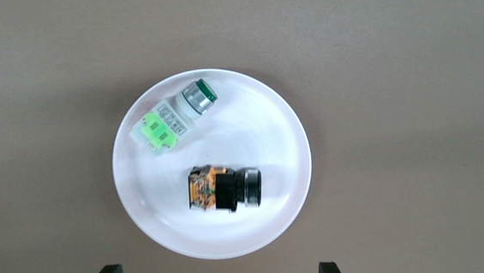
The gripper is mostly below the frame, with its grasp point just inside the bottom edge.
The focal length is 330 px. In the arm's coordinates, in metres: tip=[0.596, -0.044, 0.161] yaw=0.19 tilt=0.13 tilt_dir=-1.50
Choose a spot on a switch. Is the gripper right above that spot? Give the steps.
Switch: pixel (224, 187)
Spot straight below the gripper: (231, 174)
Gap right in the image ≈ -0.007 m
Gap up in the image ≈ -0.011 m
Image right, in the arm's axes = (cos(yaw), sin(yaw)) = (cos(0.19), sin(0.19)) = (0.982, 0.189)
Image up, in the arm's axes = (-sin(yaw), cos(yaw)) = (-0.189, 0.982)
Move = gap right × image right + gap up × image up = -0.007 × (0.982, 0.189) + (-0.011) × (-0.189, 0.982) = (-0.005, -0.012) m
New position = tip + move = (0.596, -0.044) + (-0.005, -0.012) = (0.591, -0.056) m
Distance to move = √((-0.005)² + (-0.012)²) = 0.013 m
Lined up (within 0.02 m)? 0.013 < 0.02, so yes
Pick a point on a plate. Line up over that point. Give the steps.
Plate: pixel (293, 198)
Spot straight below the gripper: (231, 174)
Gap right in the image ≈ 0.058 m
Gap up in the image ≈ -0.030 m
Image right, in the arm's axes = (cos(yaw), sin(yaw)) = (cos(0.19), sin(0.19)) = (0.982, 0.189)
Image up, in the arm's axes = (-sin(yaw), cos(yaw)) = (-0.189, 0.982)
Move = gap right × image right + gap up × image up = 0.058 × (0.982, 0.189) + (-0.030) × (-0.189, 0.982) = (0.063, -0.018) m
New position = tip + move = (0.596, -0.044) + (0.063, -0.018) = (0.659, -0.062) m
Distance to move = √(0.063² + (-0.018)²) = 0.066 m
Lined up before moving (within 0.02 m)? 0.066 ≥ 0.02, so no
